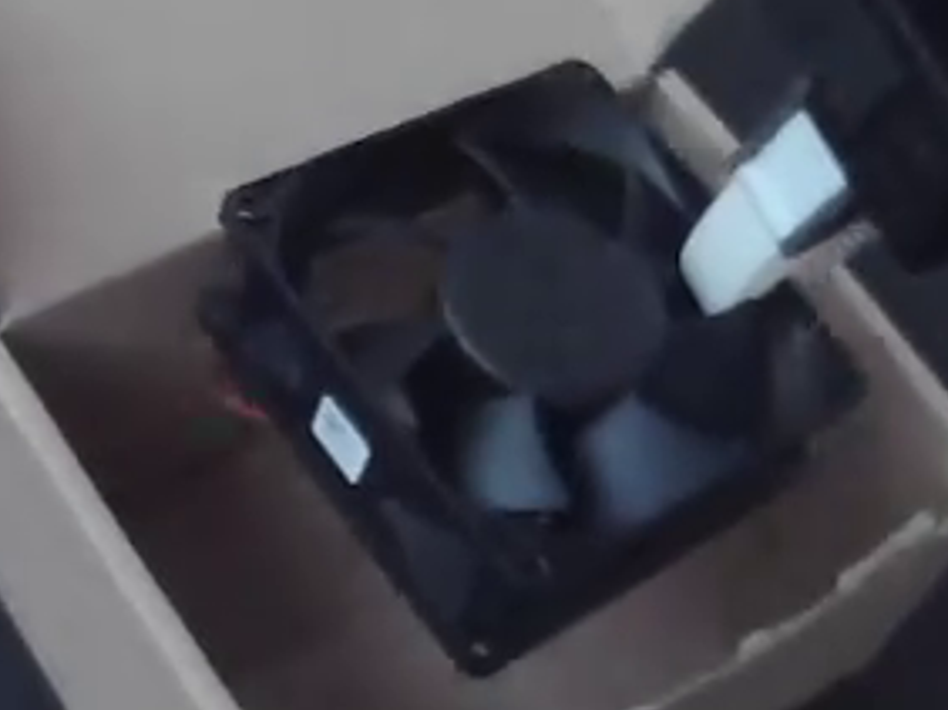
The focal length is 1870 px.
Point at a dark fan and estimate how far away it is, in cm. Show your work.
Position in the image: (465, 317)
Edges: (367, 142), (681, 545)
Size in the image = sqrt((681 - 367)^2 + (545 - 142)^2) = 511 px
True size: about 9.2 cm
Depth = focal length * true size / size in the image = 1870 * 9.2 / 511 = 33.7 cm
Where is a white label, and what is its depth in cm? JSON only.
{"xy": [337, 435], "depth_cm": 32.3}
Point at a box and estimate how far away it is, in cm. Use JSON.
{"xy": [68, 5], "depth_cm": 37.7}
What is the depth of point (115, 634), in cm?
34.4
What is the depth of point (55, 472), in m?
0.34
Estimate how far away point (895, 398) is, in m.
0.38
